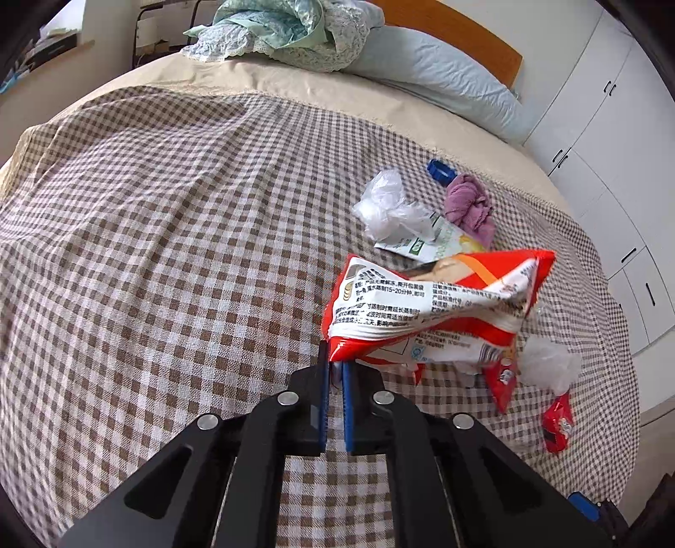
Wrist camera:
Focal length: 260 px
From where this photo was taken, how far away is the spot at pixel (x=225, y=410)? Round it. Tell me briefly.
Somewhere near 0.11 m.
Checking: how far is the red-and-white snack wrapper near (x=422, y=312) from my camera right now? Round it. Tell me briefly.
0.09 m.
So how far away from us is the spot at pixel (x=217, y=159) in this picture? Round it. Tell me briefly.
Somewhere near 0.22 m.
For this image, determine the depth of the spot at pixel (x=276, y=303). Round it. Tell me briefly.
0.15 m from the camera.
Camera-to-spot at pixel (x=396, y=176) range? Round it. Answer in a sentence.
I'd say 0.22 m.
